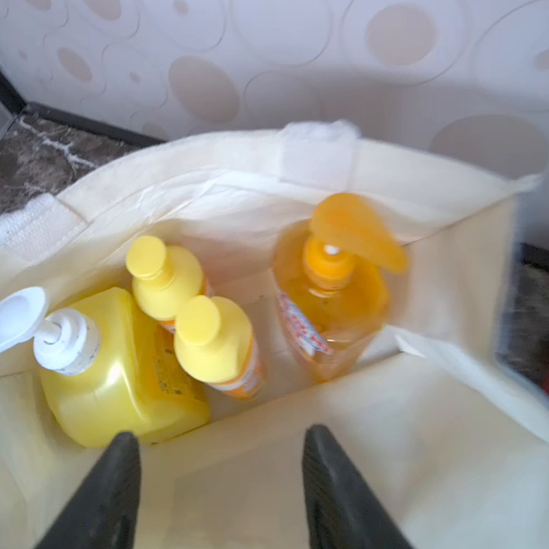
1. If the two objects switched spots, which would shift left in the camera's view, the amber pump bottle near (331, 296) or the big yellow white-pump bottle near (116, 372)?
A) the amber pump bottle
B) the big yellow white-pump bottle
A)
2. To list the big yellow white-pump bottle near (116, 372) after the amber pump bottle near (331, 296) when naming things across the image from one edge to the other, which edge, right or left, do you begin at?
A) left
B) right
B)
